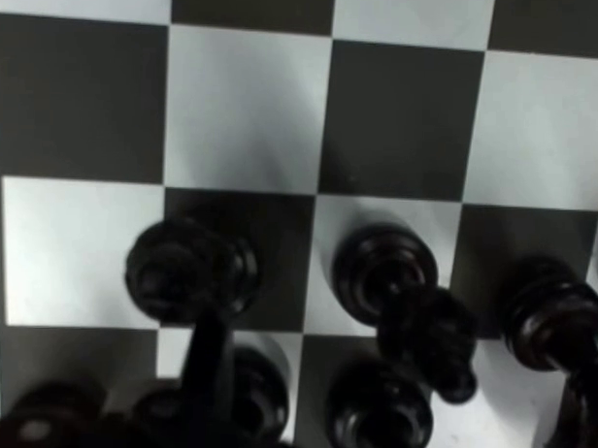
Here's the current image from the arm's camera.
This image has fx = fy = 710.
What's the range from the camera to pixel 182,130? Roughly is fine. 0.18 m
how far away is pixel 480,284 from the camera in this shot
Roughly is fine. 0.20 m
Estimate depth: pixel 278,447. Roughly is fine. 0.10 m
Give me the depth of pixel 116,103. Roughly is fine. 0.18 m
